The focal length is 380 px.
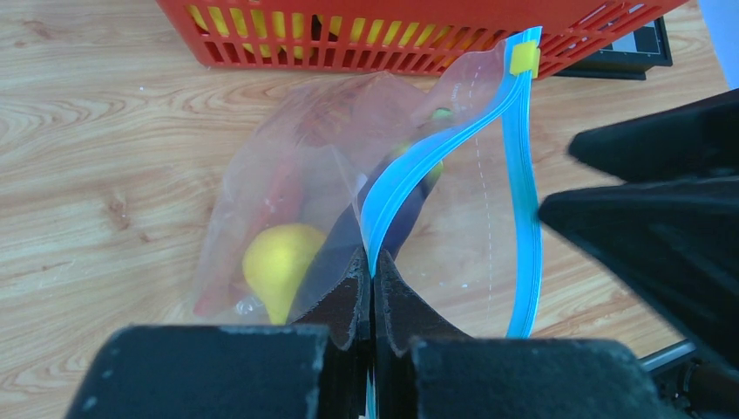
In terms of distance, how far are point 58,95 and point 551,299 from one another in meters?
0.519

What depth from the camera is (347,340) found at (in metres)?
0.067

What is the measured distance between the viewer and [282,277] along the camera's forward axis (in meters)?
0.267

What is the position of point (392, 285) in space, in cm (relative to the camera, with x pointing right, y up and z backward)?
(0.4, -2.0, -10.5)

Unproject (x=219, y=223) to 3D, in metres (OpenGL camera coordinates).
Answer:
(-0.142, -0.009, -0.340)

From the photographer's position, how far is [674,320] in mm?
123

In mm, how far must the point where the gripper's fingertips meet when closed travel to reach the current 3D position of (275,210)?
215

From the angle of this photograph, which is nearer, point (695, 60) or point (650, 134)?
point (650, 134)

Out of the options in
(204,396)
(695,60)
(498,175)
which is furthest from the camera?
(695,60)

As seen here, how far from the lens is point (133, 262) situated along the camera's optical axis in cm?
32.3

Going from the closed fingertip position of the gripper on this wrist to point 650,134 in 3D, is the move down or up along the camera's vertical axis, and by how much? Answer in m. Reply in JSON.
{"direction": "up", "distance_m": 0.049}

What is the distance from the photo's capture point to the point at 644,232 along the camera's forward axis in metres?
0.117

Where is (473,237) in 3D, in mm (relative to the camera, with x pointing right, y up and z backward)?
(103, -26, -401)

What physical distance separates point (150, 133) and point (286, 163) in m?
0.125

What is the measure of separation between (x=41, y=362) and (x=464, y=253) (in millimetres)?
381

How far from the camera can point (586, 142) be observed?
168mm

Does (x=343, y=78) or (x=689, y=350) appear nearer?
(x=343, y=78)

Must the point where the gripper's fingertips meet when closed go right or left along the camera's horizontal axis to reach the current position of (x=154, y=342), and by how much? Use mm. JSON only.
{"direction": "left", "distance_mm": 19}

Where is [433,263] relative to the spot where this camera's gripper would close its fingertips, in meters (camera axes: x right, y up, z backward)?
(0.060, -0.034, -0.236)

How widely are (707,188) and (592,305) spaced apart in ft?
1.199

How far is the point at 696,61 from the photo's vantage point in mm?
523

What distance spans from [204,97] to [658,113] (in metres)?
0.355

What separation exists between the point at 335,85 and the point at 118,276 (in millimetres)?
263

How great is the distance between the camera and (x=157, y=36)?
0.356 metres

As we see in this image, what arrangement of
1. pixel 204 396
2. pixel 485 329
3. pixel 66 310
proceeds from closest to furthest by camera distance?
pixel 204 396, pixel 66 310, pixel 485 329

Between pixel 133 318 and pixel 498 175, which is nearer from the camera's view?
pixel 133 318

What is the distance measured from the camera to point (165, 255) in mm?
329
